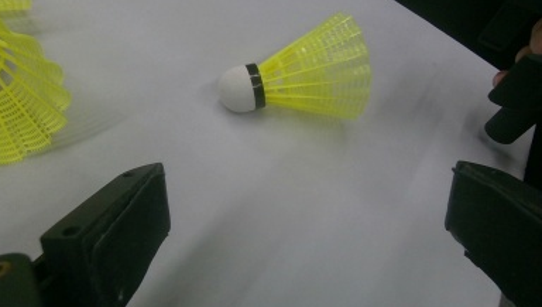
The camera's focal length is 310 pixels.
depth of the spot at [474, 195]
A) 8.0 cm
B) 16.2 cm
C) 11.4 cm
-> A
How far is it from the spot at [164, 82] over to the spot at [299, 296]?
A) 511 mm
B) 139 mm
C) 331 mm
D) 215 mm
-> B
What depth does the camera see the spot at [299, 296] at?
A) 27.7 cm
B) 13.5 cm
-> B
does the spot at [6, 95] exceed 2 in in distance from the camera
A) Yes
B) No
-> A
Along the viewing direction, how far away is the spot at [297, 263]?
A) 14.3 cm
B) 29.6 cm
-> A
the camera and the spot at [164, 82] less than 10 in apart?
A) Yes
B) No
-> A
